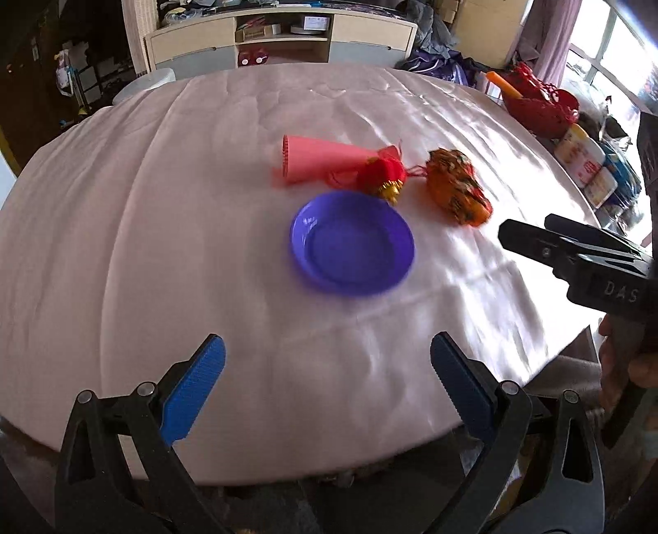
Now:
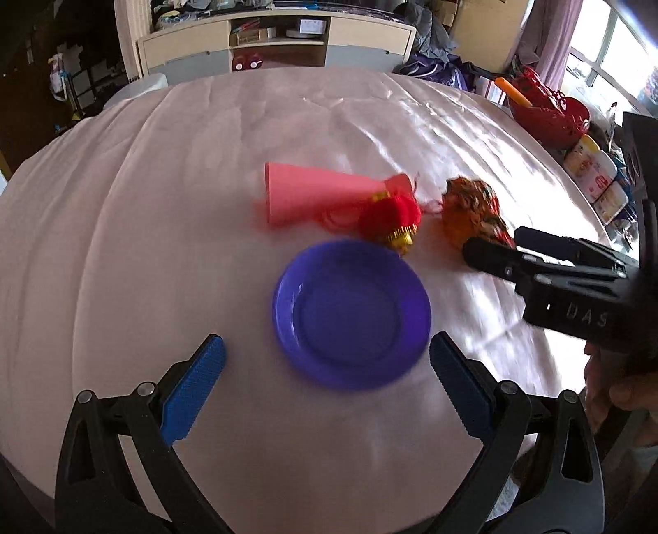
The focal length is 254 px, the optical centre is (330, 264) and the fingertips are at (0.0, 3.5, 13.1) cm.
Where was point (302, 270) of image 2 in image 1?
[313, 212]
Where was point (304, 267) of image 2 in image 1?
[314, 210]
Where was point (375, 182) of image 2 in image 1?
[370, 151]
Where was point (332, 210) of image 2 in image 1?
[336, 172]
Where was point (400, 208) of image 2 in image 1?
[388, 167]
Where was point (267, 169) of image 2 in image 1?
[286, 140]
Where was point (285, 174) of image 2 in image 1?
[300, 144]
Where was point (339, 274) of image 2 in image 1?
[341, 218]
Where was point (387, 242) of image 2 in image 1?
[378, 194]
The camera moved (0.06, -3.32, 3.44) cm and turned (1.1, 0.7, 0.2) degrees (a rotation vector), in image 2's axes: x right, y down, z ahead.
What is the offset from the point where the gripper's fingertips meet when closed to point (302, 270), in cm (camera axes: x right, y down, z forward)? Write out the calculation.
Same point in image 1: (313, 212)
Lens distortion: small
Without the rotation = (313, 212) rotated by (-1.1, -0.7, -0.2) degrees = (310, 217)
Parallax in y = 217 − 270 = -53 px
Pixels from centre = 217 − 264 = -47 px
Depth = (focal length × move down − pixels from centre × move ahead) ÷ parallax = (254 × (-3.32) − (-47) × 3.44) ÷ (-53) = (-843.28 − (-161.68)) ÷ (-53) = -681.6 ÷ (-53) = 12.9 cm
Right of the camera = (x − centre x) × depth ÷ focal length = (302 − 330) × 12.9 ÷ 254 = -1.4 cm
Down from the camera = (y − centre y) × depth ÷ focal length = (270 − 264) × 12.9 ÷ 254 = 0.3 cm
From the fingertips = (right, down, depth) − fingertips = (-1.4, 0.3, 12.9) − (0.0, 3.5, 13.1) = (-1.4, -3.2, -0.2) cm
Would closing now pinch that exact spot? no
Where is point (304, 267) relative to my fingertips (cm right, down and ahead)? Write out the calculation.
Same point in image 1: (314, 210)
Lens distortion: small
Without the rotation = (314, 210) rotated by (-1.1, -0.7, -0.2) degrees = (311, 215)
Parallax in y = 215 − 267 = -52 px
Pixels from centre = 215 − 264 = -49 px
Depth = (focal length × move down − pixels from centre × move ahead) ÷ parallax = (254 × (-3.32) − (-49) × 3.44) ÷ (-52) = (-843.28 − (-168.56)) ÷ (-52) = -674.72 ÷ (-52) = 13.0 cm
Right of the camera = (x − centre x) × depth ÷ focal length = (304 − 330) × 13.0 ÷ 254 = -1.3 cm
Down from the camera = (y − centre y) × depth ÷ focal length = (267 − 264) × 13.0 ÷ 254 = 0.2 cm
From the fingertips = (right, down, depth) − fingertips = (-1.3, 0.2, 13.0) − (0.0, 3.5, 13.1) = (-1.3, -3.3, -0.1) cm
Would closing now pinch that exact spot? no
